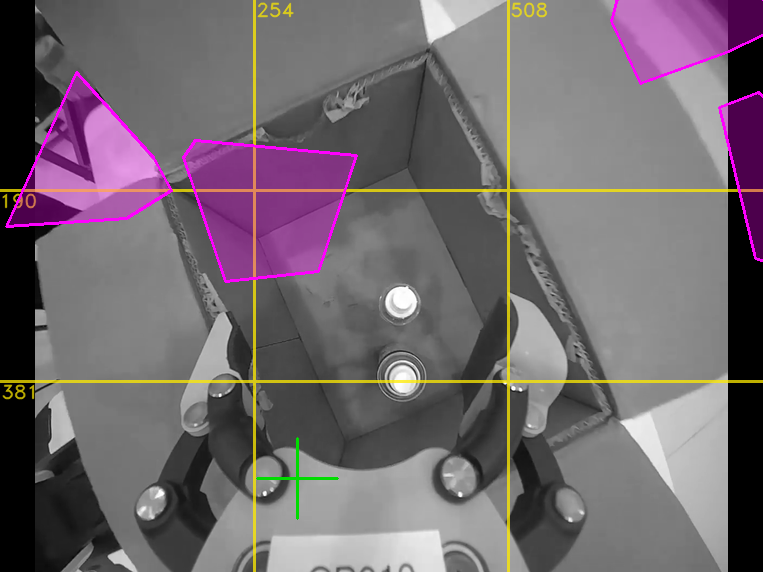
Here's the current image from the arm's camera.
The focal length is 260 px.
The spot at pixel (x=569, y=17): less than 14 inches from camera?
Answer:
Yes.
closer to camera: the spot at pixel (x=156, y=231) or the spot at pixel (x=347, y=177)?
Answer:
The spot at pixel (x=156, y=231).
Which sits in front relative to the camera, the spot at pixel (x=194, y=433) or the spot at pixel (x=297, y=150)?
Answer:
The spot at pixel (x=194, y=433).
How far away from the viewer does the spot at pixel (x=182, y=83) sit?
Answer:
Roughly 6.7 inches.
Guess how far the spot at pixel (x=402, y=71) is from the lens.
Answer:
Roughly 8.0 inches.
